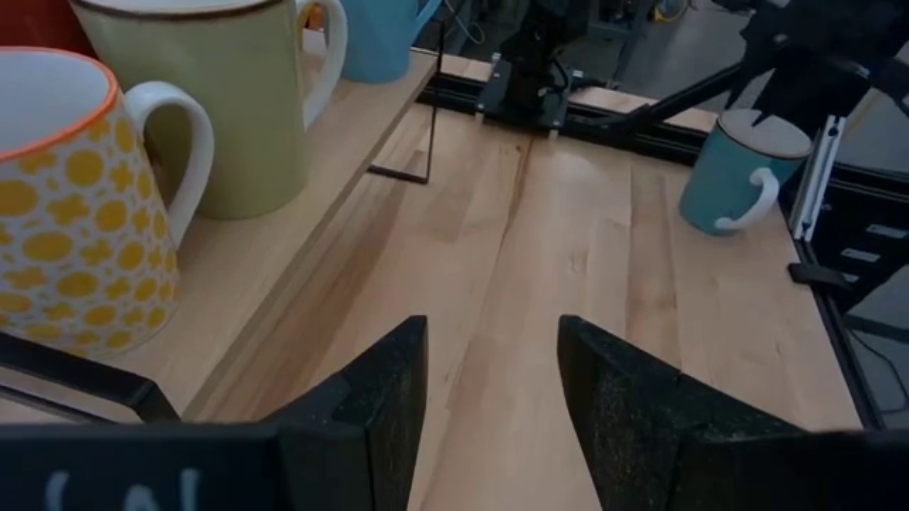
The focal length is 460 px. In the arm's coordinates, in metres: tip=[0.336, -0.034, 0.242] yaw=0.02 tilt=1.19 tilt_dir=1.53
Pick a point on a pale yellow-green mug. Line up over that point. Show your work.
Pale yellow-green mug: at (213, 98)
Going straight down, the gripper lands: below the picture
Error right in the picture ≈ -0.119 m
Error up in the picture ≈ 0.133 m
Picture right, in the arm's axes = (cos(yaw), sin(yaw)) = (cos(0.02), sin(0.02)) = (1.000, 0.020)
Picture up, in the arm's axes = (-sin(yaw), cos(yaw)) = (-0.020, 1.000)
Move = error right × picture right + error up × picture up = -0.119 × (1.000, 0.020) + 0.133 × (-0.020, 1.000) = (-0.122, 0.131) m
Goal = tip + move = (0.336, -0.034) + (-0.122, 0.131) = (0.214, 0.097) m
Distance to move = √((-0.122)² + 0.131²) = 0.179 m
Lined up to begin with (within 0.02 m)? 0.179 ≥ 0.02, so no
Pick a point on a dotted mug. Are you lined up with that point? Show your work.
Dotted mug: at (71, 199)
Going straight down, the gripper lands: below the picture
Error right in the picture ≈ -0.134 m
Error up in the picture ≈ 0.053 m
Picture right, in the arm's axes = (cos(yaw), sin(yaw)) = (cos(0.02), sin(0.02)) = (1.000, 0.020)
Picture up, in the arm's axes = (-sin(yaw), cos(yaw)) = (-0.020, 1.000)
Move = error right × picture right + error up × picture up = -0.134 × (1.000, 0.020) + 0.053 × (-0.020, 1.000) = (-0.135, 0.050) m
Goal = tip + move = (0.336, -0.034) + (-0.135, 0.050) = (0.201, 0.016) m
Distance to move = √((-0.135)² + 0.050²) = 0.144 m
Lined up (within 0.02 m)? 0.144 ≥ 0.02, so no
